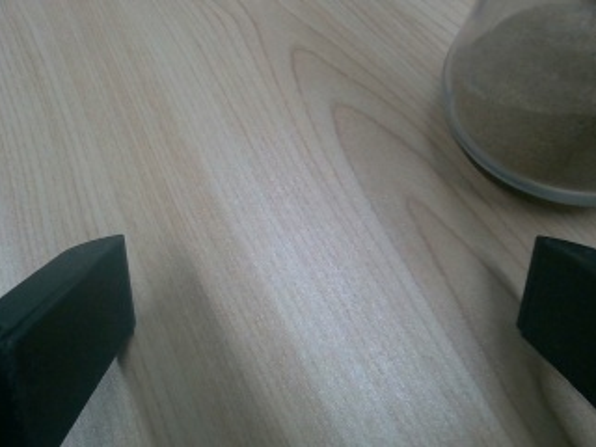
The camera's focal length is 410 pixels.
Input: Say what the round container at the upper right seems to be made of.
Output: It seems to be made of clear glass or plastic.
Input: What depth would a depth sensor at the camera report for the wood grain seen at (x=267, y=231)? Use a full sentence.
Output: The wood grain seen at (x=267, y=231) appears at a camera distance of 11.1 centimeters.
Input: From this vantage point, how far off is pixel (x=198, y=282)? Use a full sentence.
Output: The distance from the camera to pixel (x=198, y=282) comes out to 10.4 centimeters.
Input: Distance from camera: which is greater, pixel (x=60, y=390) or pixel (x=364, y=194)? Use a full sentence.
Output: Comparing pixel (x=364, y=194) and pixel (x=60, y=390), the more distant object is pixel (x=364, y=194).
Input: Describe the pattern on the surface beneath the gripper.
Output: It has a light wood-grain pattern with fine streaks and some curved, arch-like lines.
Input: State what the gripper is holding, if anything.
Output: The gripper is not holding anything; its dark fingers are apart with nothing between them.
